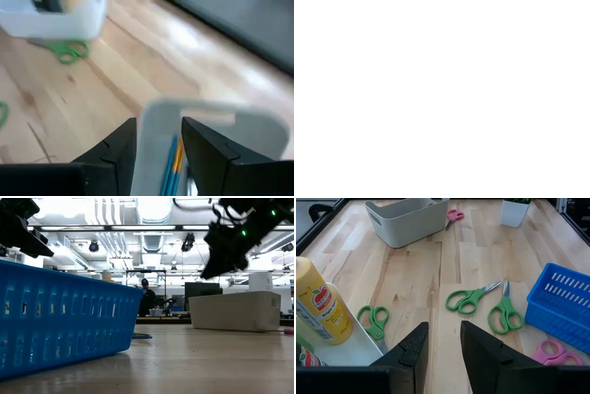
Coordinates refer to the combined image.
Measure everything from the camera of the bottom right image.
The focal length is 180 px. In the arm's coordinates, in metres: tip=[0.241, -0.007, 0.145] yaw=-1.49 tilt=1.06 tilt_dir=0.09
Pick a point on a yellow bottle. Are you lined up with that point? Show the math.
Yellow bottle: at (303, 294)
Where the gripper would land if lowered vertically: (440, 392)
Gap right in the picture ≈ -0.148 m
Gap up in the picture ≈ 0.071 m
Picture right, in the arm's axes = (cos(yaw), sin(yaw)) = (cos(-1.49), sin(-1.49)) = (0.081, -0.997)
Picture up, in the arm's axes = (-sin(yaw), cos(yaw)) = (0.997, 0.081)
Move = gap right * picture right + gap up * picture up = -0.148 * (0.081, -0.997) + 0.071 * (0.997, 0.081) = (0.059, 0.153) m
Goal = tip + move = (0.241, -0.007) + (0.059, 0.153) = (0.300, 0.146) m
Length of the move = sqrt(0.059^2 + 0.153^2) = 0.164 m
Lined up (within 0.02 m)? 0.164 >= 0.02, so no
